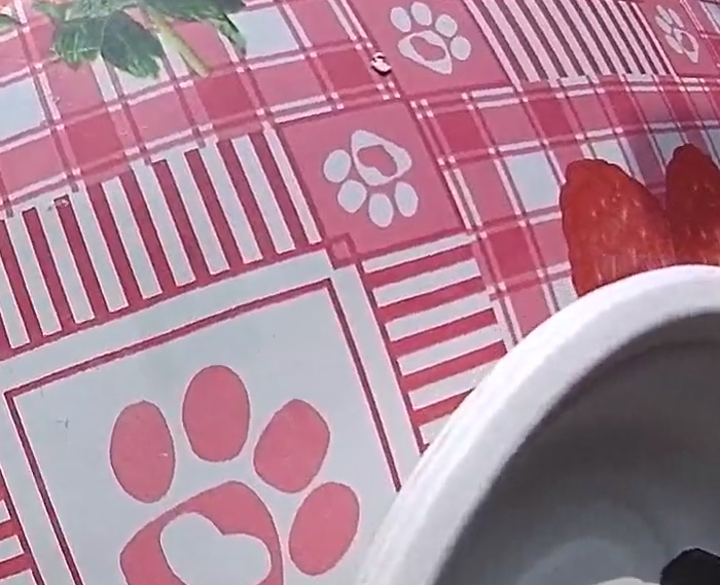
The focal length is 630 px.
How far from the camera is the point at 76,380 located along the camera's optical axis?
10.7 centimetres

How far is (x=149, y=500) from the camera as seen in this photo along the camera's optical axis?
0.350 feet

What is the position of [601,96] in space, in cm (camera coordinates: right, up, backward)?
(6.9, 5.7, -16.3)

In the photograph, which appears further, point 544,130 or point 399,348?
point 544,130

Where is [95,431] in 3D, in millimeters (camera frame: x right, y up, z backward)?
(-48, -25, -106)

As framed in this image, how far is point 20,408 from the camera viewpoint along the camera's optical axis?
10.3 cm

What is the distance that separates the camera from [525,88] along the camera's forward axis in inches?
6.06

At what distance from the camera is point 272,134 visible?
0.130m

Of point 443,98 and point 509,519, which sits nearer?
point 509,519

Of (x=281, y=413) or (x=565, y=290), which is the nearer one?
(x=281, y=413)

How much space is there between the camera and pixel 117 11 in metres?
0.127

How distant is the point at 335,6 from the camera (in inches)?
5.62

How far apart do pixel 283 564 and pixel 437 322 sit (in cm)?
5.8

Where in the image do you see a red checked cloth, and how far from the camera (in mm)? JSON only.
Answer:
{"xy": [111, 263], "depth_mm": 114}

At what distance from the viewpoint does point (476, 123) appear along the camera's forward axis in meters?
0.146

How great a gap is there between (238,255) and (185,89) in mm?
39

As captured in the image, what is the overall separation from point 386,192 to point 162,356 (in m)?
0.058

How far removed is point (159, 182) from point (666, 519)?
13.8 centimetres
